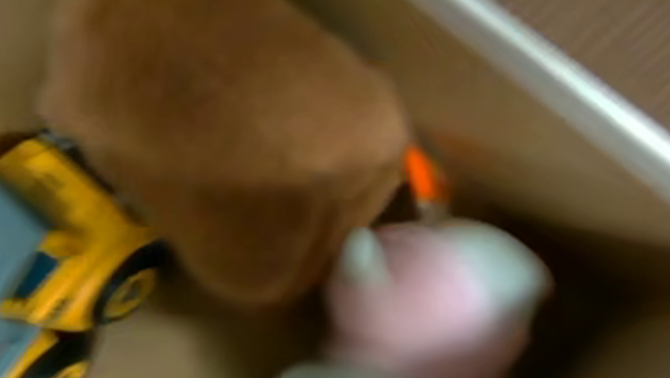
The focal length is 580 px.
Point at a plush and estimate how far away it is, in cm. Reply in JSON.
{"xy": [229, 114], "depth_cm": 13.8}
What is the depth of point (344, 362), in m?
0.16
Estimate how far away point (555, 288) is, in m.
0.19
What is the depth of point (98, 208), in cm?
17.8
